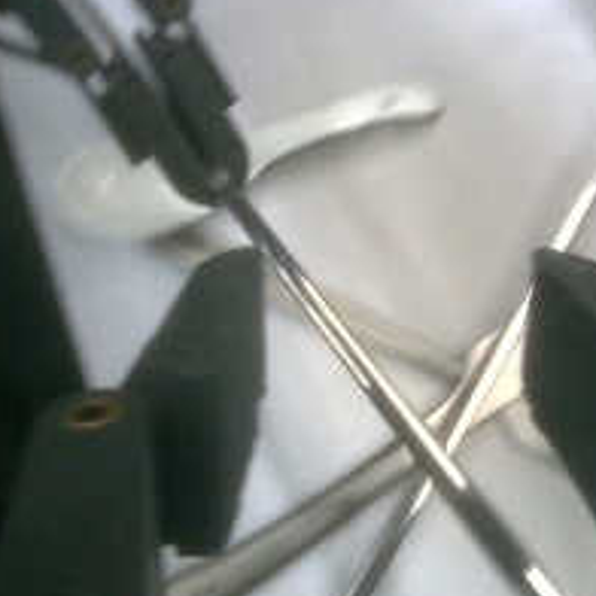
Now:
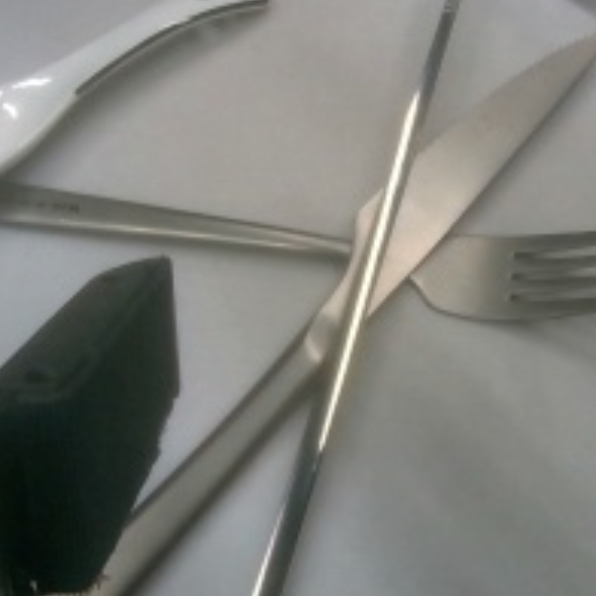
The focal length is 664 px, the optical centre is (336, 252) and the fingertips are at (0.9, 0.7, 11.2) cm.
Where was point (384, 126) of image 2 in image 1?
[511, 265]
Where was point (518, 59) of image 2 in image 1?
out of view
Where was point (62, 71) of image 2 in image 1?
[255, 143]
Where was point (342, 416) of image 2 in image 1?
[434, 496]
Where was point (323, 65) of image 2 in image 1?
[473, 191]
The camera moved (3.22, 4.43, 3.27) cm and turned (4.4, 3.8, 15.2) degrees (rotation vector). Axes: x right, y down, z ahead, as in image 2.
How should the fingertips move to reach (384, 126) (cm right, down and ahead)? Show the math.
Match in image 1: (511, 265)
Lens distortion: small
With the camera's turn undone = (511, 265) rotated by (-4.4, -3.8, -15.2) degrees = (469, 275)
Parallax in y = 275 − 126 = 149 px
Pixels from centre = 275 − 252 = 23 px
Depth = (focal length × move down − pixels from centre × move ahead) ÷ parallax = (664 × 4.43 − 23 × 3.27) ÷ 149 = (2941.52 − 75.21) ÷ 149 = 2866.31 ÷ 149 = 19.2 cm
Right of the camera = (x − centre x) × depth ÷ focal length = (384 − 336) × 19.2 ÷ 664 = 1.4 cm
Down from the camera = (y − centre y) × depth ÷ focal length = (126 − 252) × 19.2 ÷ 664 = -3.6 cm
From the fingertips = (right, down, depth) − fingertips = (1.4, -3.6, 19.2) − (0.9, 0.7, 11.2) = (0.5, -4.3, 8.0) cm
Between the fingers? no
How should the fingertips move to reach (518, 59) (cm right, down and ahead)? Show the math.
Match in image 1: out of view, so can't triangulate
Estimated depth ≈ 20.1 cm
Right of the camera = (x − centre x) × depth ÷ focal length = (518 − 336) × 20.1 ÷ 664 = 5.5 cm
Down from the camera = (y − centre y) × depth ÷ focal length = (59 − 252) × 20.1 ÷ 664 = -5.8 cm
From the fingertips = (right, down, depth) − fingertips = (5.5, -5.8, 20.1) − (0.9, 0.7, 11.2) = (4.6, -6.5, 8.9) cm
Between the fingers? no
